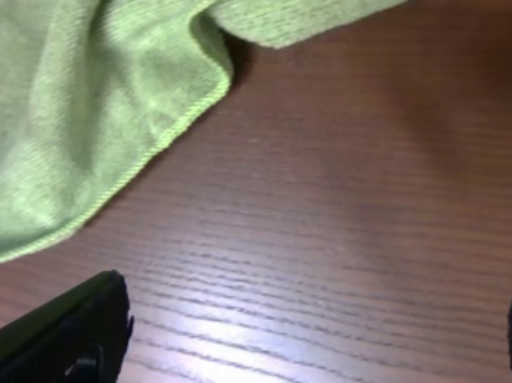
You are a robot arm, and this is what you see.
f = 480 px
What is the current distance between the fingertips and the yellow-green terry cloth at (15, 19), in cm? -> 21.9
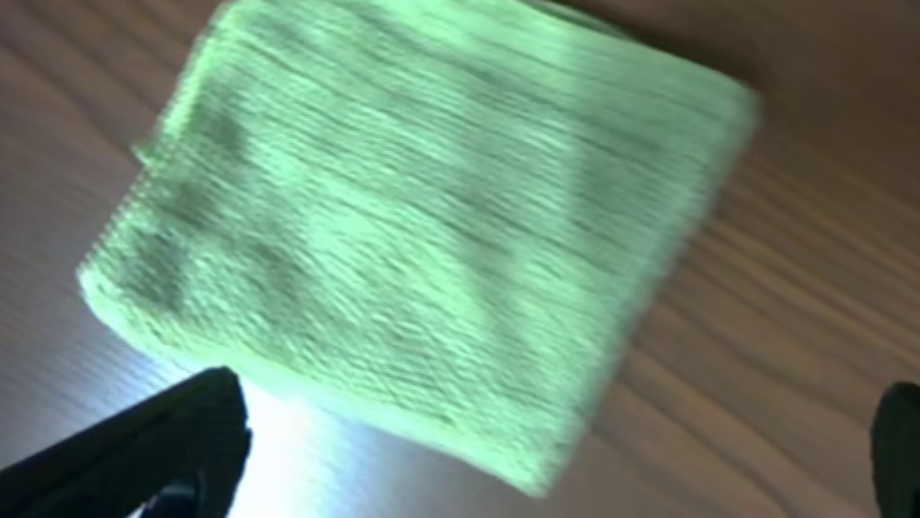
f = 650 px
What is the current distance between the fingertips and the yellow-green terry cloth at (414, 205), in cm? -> 10.2
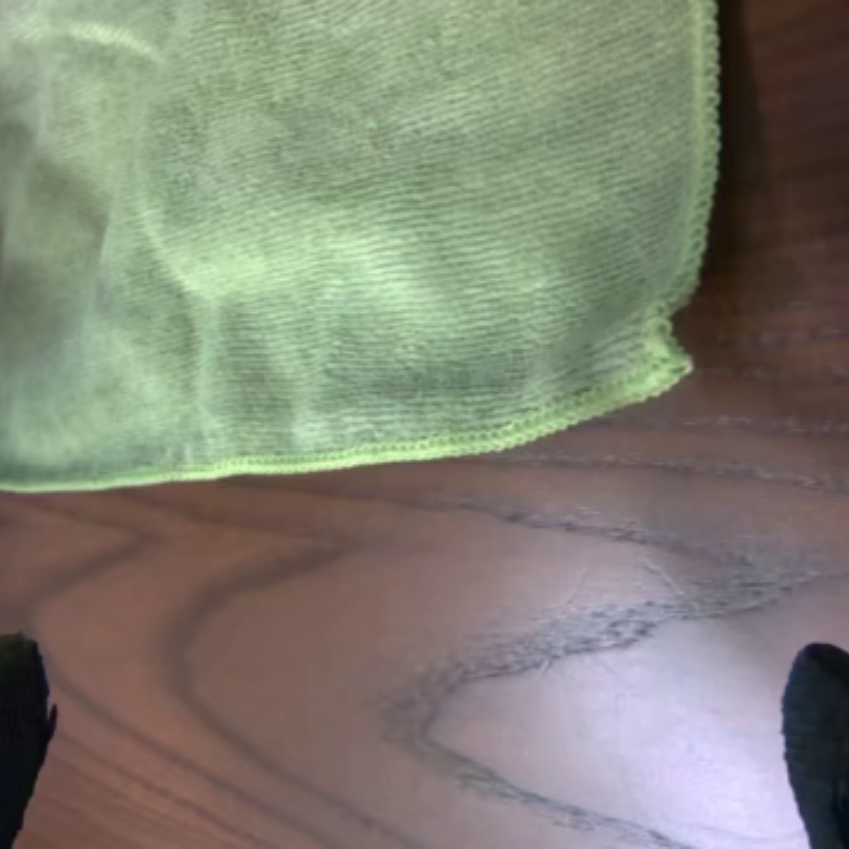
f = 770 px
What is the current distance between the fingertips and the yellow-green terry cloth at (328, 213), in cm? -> 12.6
